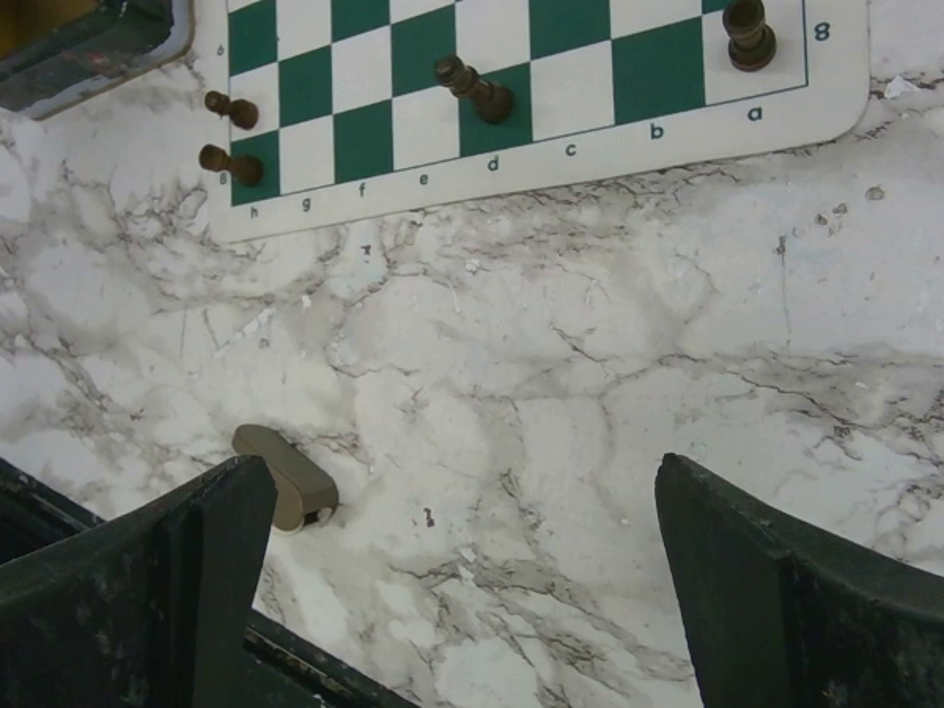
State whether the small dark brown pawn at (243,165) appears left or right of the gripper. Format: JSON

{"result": "left"}

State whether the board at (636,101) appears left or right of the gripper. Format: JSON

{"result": "right"}

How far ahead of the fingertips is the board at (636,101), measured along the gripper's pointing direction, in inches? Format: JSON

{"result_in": 7.4}

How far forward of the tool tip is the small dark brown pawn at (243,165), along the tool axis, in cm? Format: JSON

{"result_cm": 24.3}

